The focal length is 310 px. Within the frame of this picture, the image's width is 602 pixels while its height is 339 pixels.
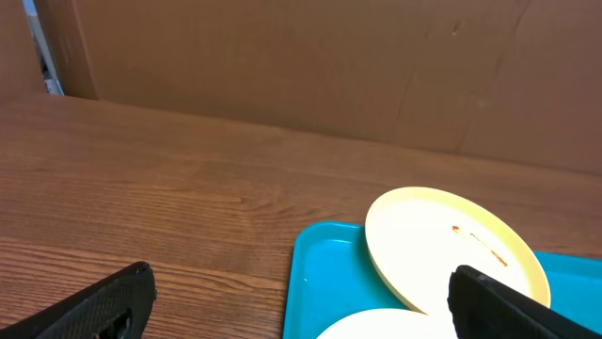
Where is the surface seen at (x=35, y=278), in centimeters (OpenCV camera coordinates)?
(-23.2, 9.3, 26.2)

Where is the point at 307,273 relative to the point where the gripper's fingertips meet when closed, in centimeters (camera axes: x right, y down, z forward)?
(0.5, 6.8, 20.6)

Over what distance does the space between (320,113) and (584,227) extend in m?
0.454

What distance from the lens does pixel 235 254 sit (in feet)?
1.030

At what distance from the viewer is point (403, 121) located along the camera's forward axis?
59.0 cm

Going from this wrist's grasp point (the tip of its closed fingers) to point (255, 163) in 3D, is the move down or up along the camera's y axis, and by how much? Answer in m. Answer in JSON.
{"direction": "up", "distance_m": 0.045}

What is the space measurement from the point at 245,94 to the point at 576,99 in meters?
0.605

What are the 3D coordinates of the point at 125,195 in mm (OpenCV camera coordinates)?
(-216, 30, 370)

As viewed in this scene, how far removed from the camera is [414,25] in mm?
500

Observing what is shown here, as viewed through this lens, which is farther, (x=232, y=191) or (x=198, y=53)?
(x=198, y=53)

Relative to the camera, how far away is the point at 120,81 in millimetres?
605

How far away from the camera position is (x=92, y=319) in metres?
0.068

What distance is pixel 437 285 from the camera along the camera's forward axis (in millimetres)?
304

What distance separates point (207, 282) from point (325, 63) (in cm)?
41.5

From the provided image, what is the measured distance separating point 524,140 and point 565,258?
31.7cm

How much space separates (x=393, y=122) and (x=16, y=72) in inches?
28.42

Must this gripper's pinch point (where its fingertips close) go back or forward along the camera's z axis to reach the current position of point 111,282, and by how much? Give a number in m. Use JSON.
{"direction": "back", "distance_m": 0.019}

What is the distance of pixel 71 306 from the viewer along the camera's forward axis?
65mm

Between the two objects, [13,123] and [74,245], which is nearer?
[74,245]

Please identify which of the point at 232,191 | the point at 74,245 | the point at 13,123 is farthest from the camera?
the point at 13,123

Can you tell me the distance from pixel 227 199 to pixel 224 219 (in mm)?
40

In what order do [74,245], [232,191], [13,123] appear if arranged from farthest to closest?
1. [13,123]
2. [232,191]
3. [74,245]

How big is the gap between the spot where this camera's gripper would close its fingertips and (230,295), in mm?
205

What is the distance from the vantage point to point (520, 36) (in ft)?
1.631

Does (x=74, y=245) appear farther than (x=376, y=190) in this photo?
No

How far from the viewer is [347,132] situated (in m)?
0.613

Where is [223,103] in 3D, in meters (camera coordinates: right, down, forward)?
(-0.158, -0.133, 0.605)
